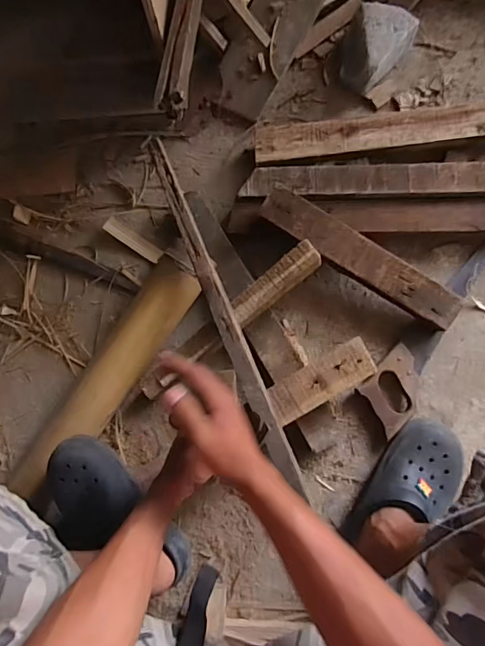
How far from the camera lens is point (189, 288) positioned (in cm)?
73.5

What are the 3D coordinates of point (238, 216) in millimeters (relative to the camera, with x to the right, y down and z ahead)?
(-9, -191, 788)

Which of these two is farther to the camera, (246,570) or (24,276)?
(24,276)

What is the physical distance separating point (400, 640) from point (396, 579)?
13.4 cm

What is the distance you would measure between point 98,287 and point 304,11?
637mm

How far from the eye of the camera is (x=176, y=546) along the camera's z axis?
628 millimetres

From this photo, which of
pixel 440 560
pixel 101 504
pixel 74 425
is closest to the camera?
pixel 440 560

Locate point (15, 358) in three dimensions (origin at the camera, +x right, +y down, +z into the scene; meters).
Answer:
(-0.428, 0.068, 0.781)

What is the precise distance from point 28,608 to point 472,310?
0.77 m

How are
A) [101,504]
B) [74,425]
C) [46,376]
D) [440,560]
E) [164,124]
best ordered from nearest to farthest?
1. [440,560]
2. [101,504]
3. [74,425]
4. [46,376]
5. [164,124]

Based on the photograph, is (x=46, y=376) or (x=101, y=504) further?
(x=46, y=376)

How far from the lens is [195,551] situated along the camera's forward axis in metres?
0.71

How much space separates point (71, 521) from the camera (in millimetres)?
617

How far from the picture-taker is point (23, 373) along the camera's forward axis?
0.78m

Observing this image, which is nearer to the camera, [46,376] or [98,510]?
[98,510]

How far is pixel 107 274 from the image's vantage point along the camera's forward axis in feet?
2.63

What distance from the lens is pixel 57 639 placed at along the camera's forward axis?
33.0 centimetres

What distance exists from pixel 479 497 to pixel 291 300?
41.4 cm

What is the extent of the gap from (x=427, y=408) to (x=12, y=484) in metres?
0.71

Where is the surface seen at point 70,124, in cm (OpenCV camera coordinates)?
(-35.9, -41.0, 88.6)

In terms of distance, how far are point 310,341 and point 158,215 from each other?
1.231 feet

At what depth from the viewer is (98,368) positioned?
712 millimetres

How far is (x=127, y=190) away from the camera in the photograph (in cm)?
84.3
